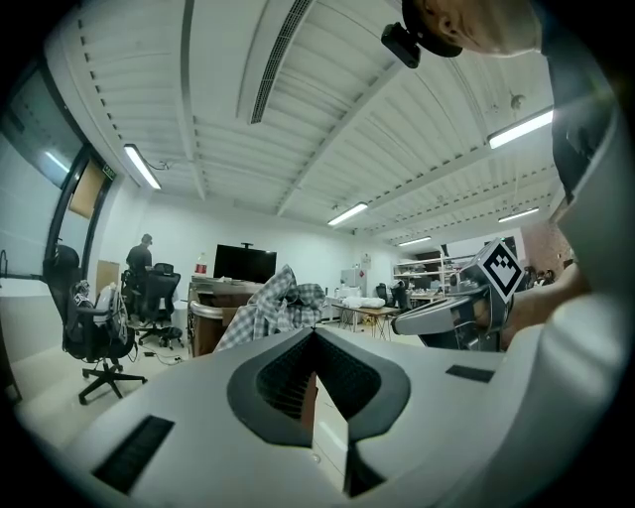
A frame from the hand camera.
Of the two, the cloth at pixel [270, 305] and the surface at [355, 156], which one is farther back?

The surface at [355, 156]

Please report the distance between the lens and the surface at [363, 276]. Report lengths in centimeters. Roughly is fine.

410 cm

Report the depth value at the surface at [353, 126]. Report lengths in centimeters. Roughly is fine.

139 cm

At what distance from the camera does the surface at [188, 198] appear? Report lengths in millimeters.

2760 mm

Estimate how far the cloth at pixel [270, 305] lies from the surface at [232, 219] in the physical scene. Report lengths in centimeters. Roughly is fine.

355 cm

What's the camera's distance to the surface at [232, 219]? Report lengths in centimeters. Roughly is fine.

325 cm

